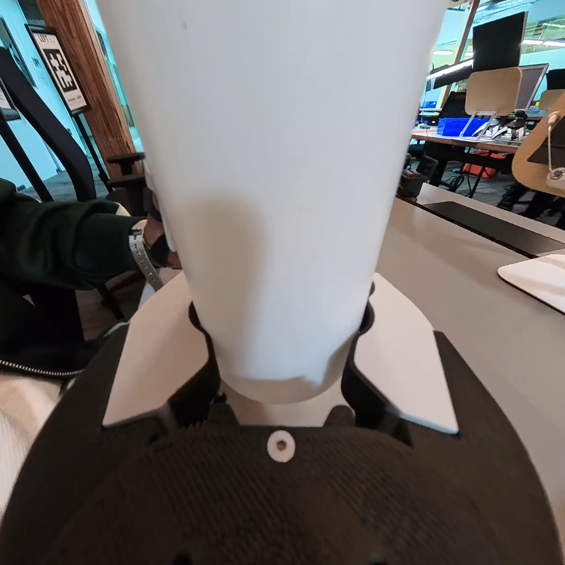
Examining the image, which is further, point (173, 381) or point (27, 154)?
point (27, 154)

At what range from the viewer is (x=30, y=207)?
0.882ft

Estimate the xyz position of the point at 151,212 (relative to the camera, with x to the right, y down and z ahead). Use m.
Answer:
(-0.113, -0.060, 0.205)

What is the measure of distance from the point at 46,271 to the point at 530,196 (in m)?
3.842

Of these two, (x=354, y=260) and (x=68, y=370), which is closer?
(x=354, y=260)

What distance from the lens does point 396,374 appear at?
71mm

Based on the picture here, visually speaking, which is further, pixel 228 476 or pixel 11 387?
pixel 11 387

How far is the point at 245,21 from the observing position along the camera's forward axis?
0.122 feet

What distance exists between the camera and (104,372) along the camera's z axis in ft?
0.228

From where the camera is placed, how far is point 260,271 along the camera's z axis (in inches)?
2.49

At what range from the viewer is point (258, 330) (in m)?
0.075

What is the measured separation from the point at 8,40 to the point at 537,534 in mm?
6445

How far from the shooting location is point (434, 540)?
39mm

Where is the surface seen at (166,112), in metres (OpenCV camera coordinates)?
(-0.023, -0.034, 0.047)

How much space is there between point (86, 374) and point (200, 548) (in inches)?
2.20

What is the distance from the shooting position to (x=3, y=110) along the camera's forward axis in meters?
0.545

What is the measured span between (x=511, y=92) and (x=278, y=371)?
2154 millimetres
